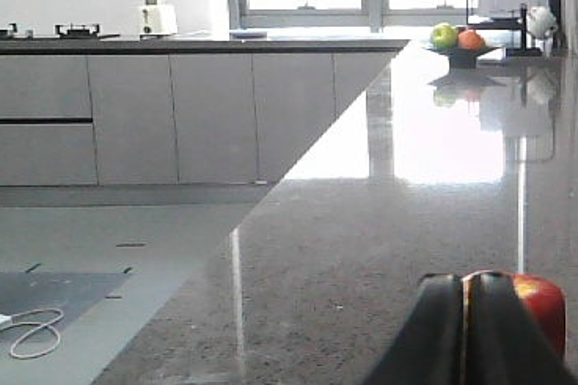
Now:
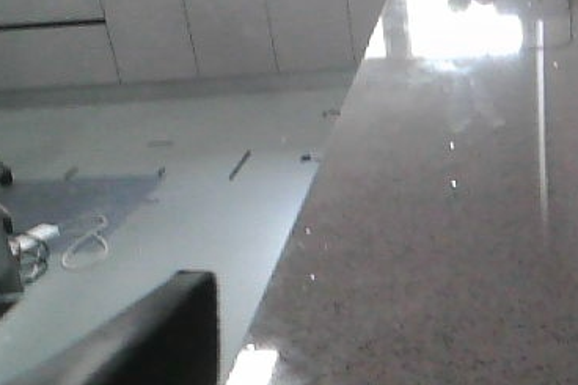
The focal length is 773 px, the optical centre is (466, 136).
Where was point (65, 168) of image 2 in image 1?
[28, 263]
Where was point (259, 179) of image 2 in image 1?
hidden
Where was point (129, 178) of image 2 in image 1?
[95, 270]
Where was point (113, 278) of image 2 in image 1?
[64, 363]
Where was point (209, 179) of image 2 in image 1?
[178, 275]
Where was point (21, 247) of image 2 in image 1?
out of view
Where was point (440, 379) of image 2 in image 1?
[402, 300]
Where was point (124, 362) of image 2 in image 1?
on the gripper
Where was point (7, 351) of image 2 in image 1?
out of view
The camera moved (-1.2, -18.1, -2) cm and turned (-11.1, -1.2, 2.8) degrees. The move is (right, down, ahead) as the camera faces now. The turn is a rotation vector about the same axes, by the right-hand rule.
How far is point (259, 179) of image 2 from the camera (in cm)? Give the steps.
Same point in image 1: hidden, so can't triangulate
Depth ≈ 309.6 cm
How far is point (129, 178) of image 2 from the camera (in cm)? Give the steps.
Same point in image 1: (95, 270)
Lens distortion: small
Corrected for the turn = (95, 270) rotated by (11.1, 1.2, -2.8) degrees = (124, 135)
Parallax in y = 135 - 178 = -43 px
Pixels from centre = 135 - 136 = -1 px
Depth = (focal length · move down - pixels from centre · move ahead) / parallax = (773 · (-18.1) - (-1) · (-2)) / (-43) = (-13991.3 - 2) / (-43) = -13993.3 / (-43) = 325.4 cm
